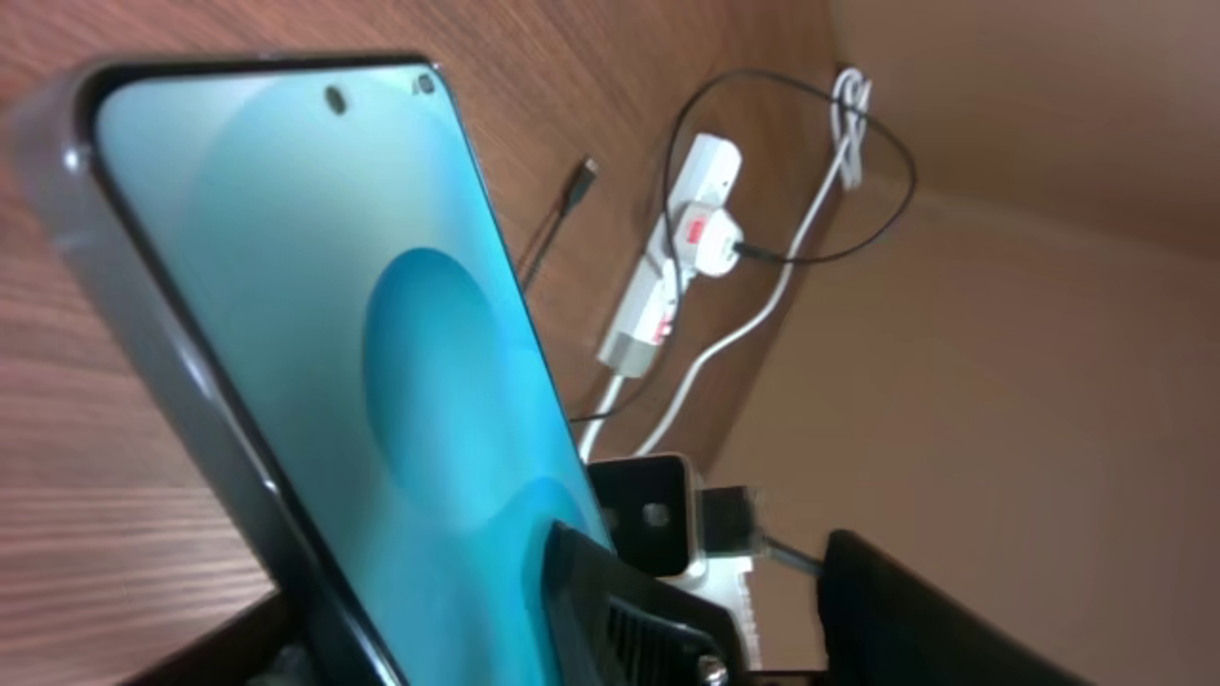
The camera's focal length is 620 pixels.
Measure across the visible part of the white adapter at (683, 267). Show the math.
Physical span ≈ 20.1 cm
Edge pixels: (635, 376), (737, 150)
Apparent span = √((737 - 635)² + (376 - 150)²) = 248 px
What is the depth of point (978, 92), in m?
0.599
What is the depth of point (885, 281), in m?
0.798
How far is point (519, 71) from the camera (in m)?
0.324
